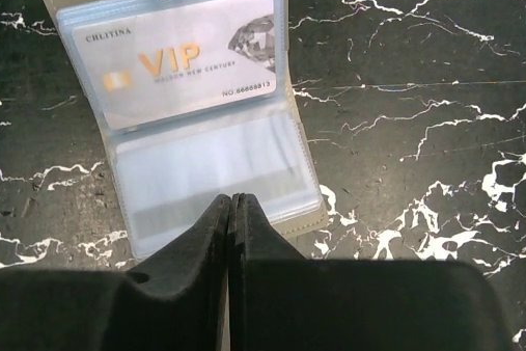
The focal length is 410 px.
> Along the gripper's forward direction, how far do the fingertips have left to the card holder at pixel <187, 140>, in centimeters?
5.7
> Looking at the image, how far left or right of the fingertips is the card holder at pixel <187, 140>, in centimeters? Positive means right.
-2.5
